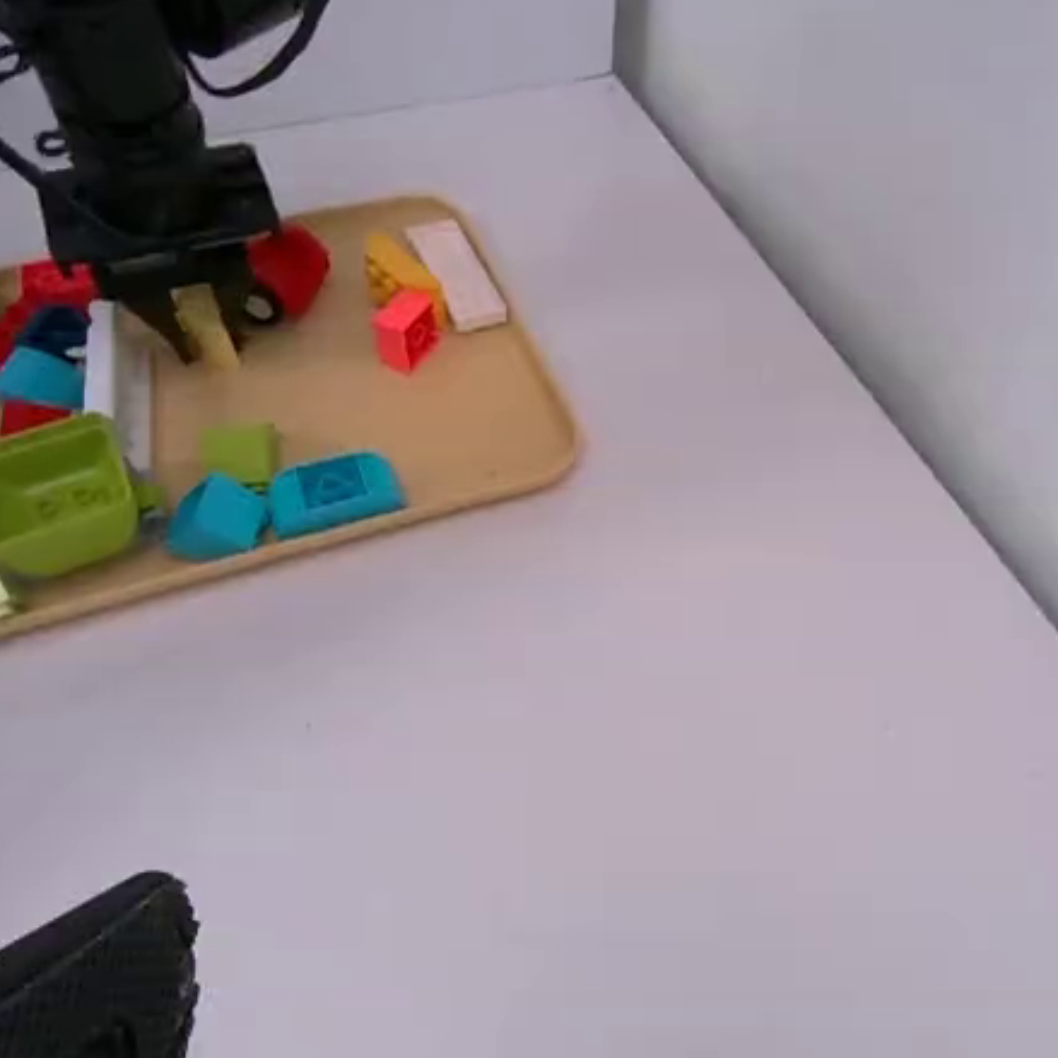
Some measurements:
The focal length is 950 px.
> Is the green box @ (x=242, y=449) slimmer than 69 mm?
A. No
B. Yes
B.
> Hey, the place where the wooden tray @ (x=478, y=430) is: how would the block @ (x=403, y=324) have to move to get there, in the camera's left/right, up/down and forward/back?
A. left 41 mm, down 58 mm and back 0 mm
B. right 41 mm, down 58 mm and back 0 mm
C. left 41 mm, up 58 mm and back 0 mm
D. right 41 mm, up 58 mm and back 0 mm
B.
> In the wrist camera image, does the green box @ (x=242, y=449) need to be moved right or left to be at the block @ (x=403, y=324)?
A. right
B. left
A.
